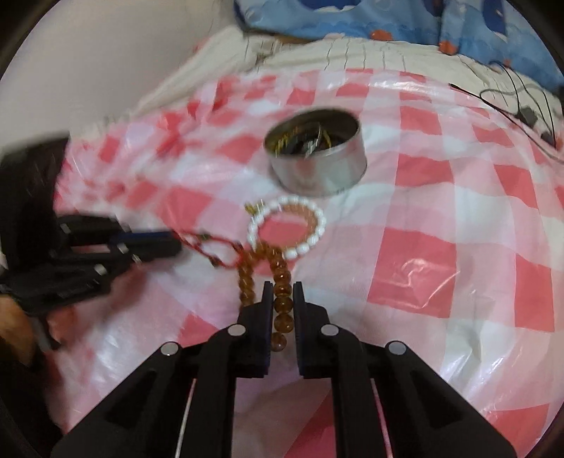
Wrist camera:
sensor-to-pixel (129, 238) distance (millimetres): 136
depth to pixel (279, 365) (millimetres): 113
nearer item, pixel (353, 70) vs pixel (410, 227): pixel (410, 227)
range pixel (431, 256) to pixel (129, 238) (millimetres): 215
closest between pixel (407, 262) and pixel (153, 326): pixel (407, 262)
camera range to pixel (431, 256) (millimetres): 118
